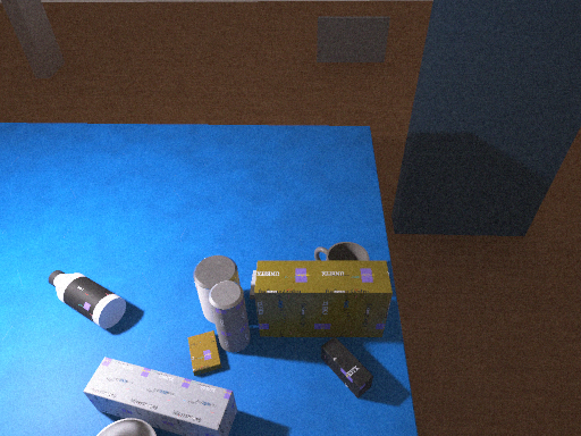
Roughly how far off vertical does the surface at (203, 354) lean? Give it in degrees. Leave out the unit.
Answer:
90
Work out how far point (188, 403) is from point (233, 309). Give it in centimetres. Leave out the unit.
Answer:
14.2
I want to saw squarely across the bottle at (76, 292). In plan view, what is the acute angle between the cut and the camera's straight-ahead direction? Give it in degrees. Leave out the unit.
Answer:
31
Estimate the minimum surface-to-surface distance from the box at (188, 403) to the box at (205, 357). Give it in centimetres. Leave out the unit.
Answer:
3.3
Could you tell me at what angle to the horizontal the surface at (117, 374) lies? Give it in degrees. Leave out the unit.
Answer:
0
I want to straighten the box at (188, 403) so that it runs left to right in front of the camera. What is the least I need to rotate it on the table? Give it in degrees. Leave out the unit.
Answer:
15
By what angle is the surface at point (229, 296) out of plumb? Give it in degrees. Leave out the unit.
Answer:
89
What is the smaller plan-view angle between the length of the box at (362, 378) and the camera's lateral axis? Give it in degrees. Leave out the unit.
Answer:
52
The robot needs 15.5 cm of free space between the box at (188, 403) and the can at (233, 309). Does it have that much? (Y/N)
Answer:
N.
